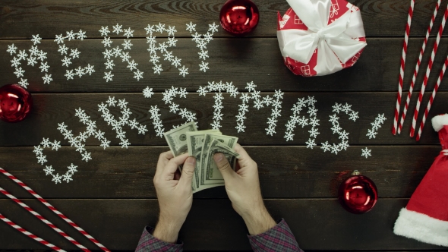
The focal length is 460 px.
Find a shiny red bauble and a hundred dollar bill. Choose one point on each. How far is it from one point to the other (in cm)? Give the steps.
Shiny red bauble: pixel (358, 193), depth ~ 95.3 cm
Hundred dollar bill: pixel (197, 151), depth ~ 93.5 cm
Gap in the image plane ~ 34.2 cm
Depth gap = 95.3 - 93.5 = 1.8 cm
Distance = sqrt(gap in the image plane**2 + depth gap**2) = sqrt(34.2**2 + 1.8**2) = 34.2 cm
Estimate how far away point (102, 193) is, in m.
1.030
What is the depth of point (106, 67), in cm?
101.1
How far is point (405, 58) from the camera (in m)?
0.996
